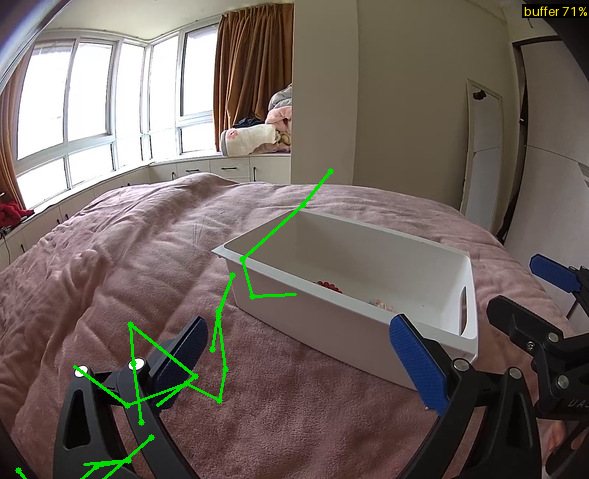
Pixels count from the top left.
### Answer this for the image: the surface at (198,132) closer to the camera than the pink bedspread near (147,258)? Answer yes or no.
No.

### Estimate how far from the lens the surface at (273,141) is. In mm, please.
1529 millimetres.

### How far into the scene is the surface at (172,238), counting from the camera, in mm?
424 millimetres.

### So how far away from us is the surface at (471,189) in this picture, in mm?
1189 millimetres.

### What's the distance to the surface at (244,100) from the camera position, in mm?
1720 millimetres.

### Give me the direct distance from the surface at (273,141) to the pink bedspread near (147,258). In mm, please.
1454 millimetres.

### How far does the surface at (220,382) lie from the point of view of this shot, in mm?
208 millimetres.

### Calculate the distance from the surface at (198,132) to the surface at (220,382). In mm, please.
2613 millimetres.

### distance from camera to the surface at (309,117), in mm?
1132 millimetres.

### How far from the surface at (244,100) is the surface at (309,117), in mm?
1037 millimetres.

